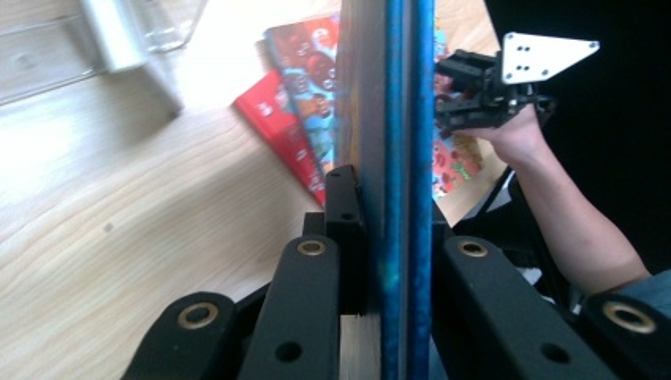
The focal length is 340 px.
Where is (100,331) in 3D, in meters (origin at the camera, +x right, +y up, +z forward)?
(-0.188, -0.115, 0.273)

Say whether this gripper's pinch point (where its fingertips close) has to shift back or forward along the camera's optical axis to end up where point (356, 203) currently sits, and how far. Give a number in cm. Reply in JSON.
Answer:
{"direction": "back", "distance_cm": 1.8}

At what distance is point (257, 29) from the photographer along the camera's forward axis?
363mm

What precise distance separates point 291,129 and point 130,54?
0.192 metres

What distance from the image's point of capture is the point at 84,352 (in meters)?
0.267

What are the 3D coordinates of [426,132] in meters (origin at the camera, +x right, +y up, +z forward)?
(0.017, 0.011, 0.064)

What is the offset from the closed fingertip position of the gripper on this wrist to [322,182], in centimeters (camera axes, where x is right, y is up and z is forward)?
(-2.4, 1.4, 26.6)

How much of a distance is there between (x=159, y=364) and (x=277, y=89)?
0.337 metres

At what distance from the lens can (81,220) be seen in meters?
0.271

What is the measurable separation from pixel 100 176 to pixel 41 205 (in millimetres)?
43

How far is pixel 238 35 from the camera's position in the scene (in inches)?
13.81

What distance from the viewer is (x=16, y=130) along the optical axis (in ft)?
0.834

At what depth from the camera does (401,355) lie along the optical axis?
0.069 metres

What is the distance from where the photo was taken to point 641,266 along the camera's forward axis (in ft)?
1.491

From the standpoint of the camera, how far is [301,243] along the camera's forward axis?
7.8 cm

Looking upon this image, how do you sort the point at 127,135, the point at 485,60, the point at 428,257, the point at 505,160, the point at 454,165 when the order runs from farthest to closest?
1. the point at 454,165
2. the point at 505,160
3. the point at 485,60
4. the point at 127,135
5. the point at 428,257

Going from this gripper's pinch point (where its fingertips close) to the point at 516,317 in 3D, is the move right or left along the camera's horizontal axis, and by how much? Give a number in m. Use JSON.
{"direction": "right", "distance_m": 0.019}

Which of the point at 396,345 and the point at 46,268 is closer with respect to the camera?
the point at 396,345

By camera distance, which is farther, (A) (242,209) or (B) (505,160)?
(B) (505,160)

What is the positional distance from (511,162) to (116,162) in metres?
0.444

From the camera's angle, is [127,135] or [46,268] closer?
[46,268]

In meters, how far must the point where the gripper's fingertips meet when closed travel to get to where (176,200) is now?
0.249

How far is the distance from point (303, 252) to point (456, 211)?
46.8cm

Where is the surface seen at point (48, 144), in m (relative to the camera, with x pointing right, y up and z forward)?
(-0.221, 0.034, 0.263)

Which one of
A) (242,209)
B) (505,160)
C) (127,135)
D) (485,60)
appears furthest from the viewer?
(505,160)

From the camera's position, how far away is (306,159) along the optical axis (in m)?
0.370

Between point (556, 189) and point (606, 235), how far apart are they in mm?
98
